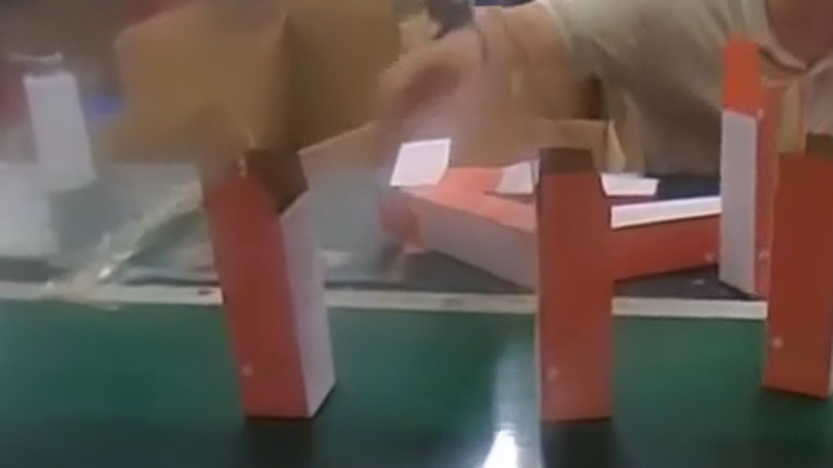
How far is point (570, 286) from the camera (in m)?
0.82
